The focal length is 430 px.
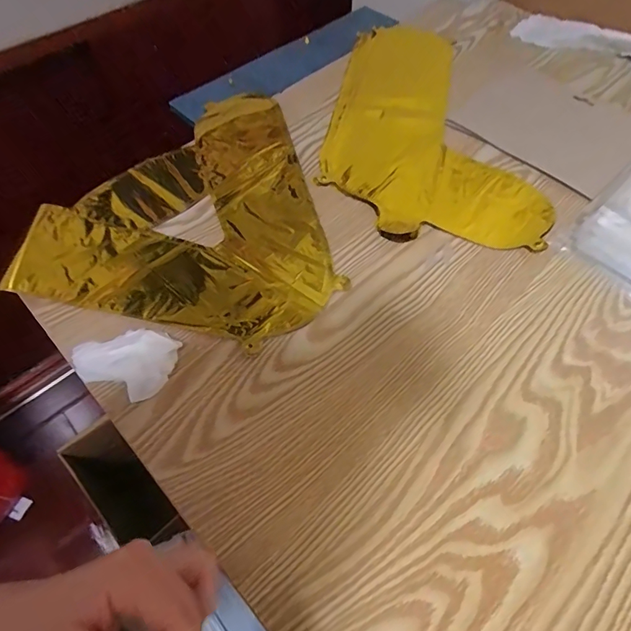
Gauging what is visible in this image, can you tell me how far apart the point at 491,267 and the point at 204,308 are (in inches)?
11.05

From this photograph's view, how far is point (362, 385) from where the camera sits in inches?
14.09

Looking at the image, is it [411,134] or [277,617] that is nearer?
[277,617]

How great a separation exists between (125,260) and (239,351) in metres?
0.160

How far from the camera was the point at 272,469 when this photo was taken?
1.056 ft

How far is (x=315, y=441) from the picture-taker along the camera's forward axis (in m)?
0.333

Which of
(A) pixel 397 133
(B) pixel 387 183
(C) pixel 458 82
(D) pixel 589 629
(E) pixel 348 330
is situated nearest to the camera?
(D) pixel 589 629

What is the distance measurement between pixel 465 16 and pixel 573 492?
0.713m

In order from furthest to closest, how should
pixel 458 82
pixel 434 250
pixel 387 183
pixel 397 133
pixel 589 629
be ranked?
pixel 458 82, pixel 397 133, pixel 387 183, pixel 434 250, pixel 589 629

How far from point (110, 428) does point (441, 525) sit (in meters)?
0.685

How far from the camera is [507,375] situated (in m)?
0.362

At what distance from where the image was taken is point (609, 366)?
367mm

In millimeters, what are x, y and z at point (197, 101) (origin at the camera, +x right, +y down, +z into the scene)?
(-173, -313, 633)

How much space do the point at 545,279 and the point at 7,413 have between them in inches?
51.95

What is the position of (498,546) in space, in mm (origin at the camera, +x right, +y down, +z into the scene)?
(124, 157, 294)

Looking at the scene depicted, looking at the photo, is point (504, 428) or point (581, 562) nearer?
point (581, 562)

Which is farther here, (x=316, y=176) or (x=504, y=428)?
(x=316, y=176)

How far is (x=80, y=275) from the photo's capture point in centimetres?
42.0

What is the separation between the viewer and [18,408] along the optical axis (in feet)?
3.858

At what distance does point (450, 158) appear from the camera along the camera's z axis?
20.09 inches

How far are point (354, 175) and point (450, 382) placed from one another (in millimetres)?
265

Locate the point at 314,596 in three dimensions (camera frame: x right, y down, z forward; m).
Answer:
(-0.001, 0.181, 0.278)

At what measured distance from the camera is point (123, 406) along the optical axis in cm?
35.1
